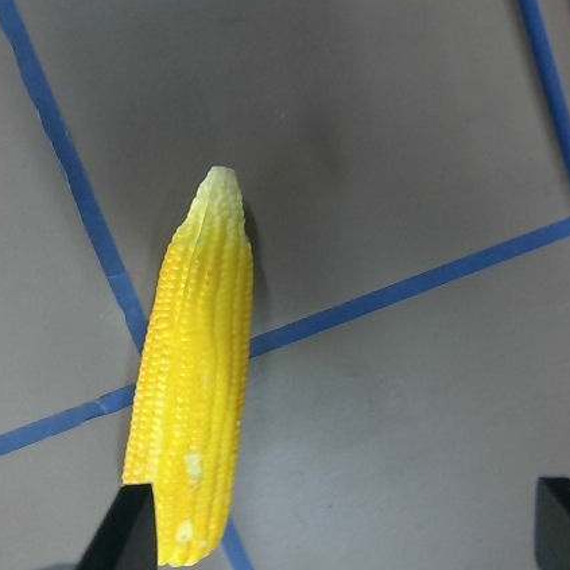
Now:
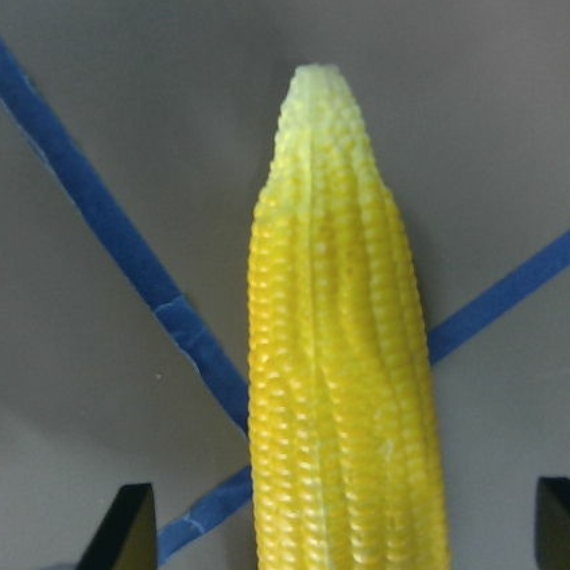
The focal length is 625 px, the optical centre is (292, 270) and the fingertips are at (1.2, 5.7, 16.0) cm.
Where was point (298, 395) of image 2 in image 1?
[166, 340]
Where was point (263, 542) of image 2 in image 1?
[132, 418]
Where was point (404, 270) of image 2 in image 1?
[241, 290]
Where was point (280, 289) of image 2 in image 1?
[171, 283]
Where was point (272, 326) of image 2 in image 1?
[163, 301]
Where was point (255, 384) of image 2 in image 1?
[148, 331]
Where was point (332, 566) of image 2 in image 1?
[161, 435]
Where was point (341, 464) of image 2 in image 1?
[178, 382]
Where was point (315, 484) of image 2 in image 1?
[163, 389]
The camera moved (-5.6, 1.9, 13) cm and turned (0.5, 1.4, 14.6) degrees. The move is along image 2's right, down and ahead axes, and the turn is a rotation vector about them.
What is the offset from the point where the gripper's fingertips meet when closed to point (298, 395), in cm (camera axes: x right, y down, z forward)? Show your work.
Same point in image 1: (166, 340)
Lens distortion: small
Corrected for the turn = (166, 340) rotated by (-0.5, -1.4, -14.6) degrees = (173, 377)
Disparity in x = 173 - 298 = -125 px
Pixels from centre = 173 - 292 = -119 px
Depth = (focal length * move right - pixels from centre * move ahead) / disparity = (625 * (-5.6) - (-119) * 13) / (-125) = (-3500 - (-1547)) / (-125) = -1953 / (-125) = 15.6 cm
Right of the camera = (x - centre x) * depth / focal length = (298 - 292) * 15.6 / 625 = 0.1 cm
Down from the camera = (y - centre y) * depth / focal length = (395 - 270) * 15.6 / 625 = 3.1 cm
Offset = (right, down, depth) - fingertips = (0.1, 3.1, 15.6) - (1.2, 5.7, 16.0) = (-1.1, -2.6, -0.4) cm
Between the fingers? no
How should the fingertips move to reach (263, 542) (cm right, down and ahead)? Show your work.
Same point in image 1: (132, 418)
Lens distortion: small
Corrected for the turn = (132, 418) rotated by (-0.5, -1.4, -14.6) degrees = (159, 462)
Disparity in x = 159 - 263 = -104 px
Pixels from centre = 159 - 292 = -133 px
Depth = (focal length * move right - pixels from centre * move ahead) / disparity = (625 * (-5.6) - (-133) * 13) / (-104) = (-3500 - (-1729)) / (-104) = -1771 / (-104) = 17.0 cm
Right of the camera = (x - centre x) * depth / focal length = (263 - 292) * 17.0 / 625 = -0.8 cm
Down from the camera = (y - centre y) * depth / focal length = (542 - 270) * 17.0 / 625 = 7.4 cm
Offset = (right, down, depth) - fingertips = (-0.8, 7.4, 17.0) - (1.2, 5.7, 16.0) = (-2.0, 1.7, 1.0) cm
Between the fingers? maybe
